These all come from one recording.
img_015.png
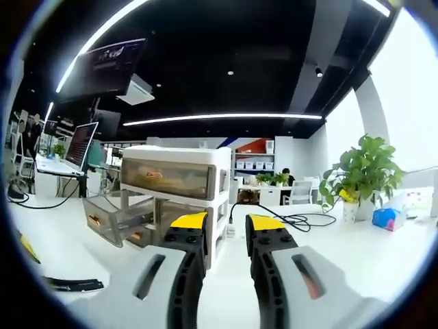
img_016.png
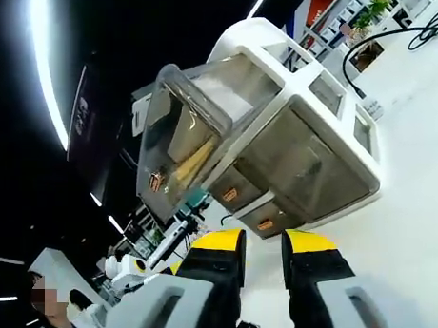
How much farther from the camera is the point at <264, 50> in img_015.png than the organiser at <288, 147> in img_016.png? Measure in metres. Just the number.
1.66
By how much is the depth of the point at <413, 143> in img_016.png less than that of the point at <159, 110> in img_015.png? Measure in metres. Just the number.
3.94
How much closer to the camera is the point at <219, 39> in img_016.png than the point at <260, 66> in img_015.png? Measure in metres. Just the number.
2.08
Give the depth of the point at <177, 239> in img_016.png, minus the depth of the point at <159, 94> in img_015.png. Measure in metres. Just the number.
-2.62
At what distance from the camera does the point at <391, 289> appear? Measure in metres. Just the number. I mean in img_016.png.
0.08
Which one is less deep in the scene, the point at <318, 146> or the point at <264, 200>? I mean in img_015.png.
point at <264, 200>
